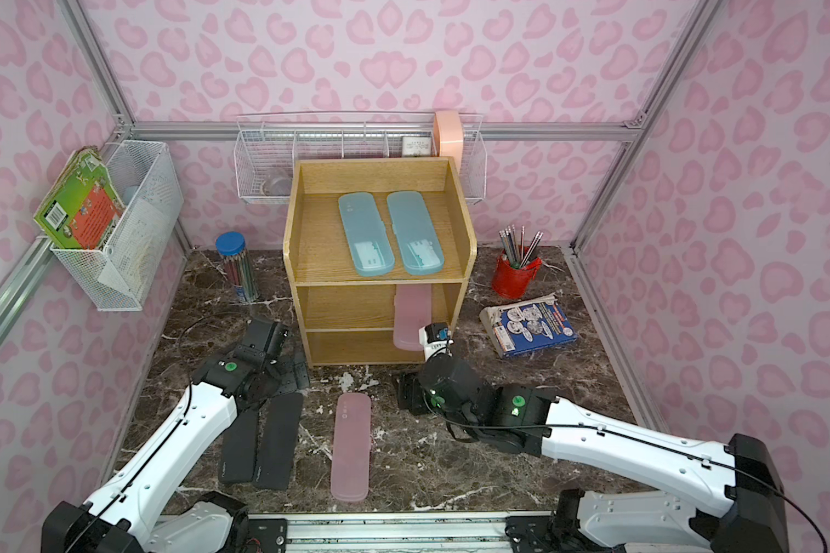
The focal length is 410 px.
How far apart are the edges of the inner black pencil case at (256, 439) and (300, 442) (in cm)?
9.3
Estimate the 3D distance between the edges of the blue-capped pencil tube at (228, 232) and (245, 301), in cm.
20.1
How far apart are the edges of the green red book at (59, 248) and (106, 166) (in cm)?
18.2
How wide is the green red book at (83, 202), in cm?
15.1
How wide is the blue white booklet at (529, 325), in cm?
13.3
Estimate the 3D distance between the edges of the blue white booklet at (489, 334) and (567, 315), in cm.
21.0
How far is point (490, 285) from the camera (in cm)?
114.0
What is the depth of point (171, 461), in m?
0.456
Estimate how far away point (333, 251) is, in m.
0.782
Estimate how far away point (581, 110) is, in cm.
96.1
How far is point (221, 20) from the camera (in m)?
0.816
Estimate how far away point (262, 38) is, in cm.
84.8
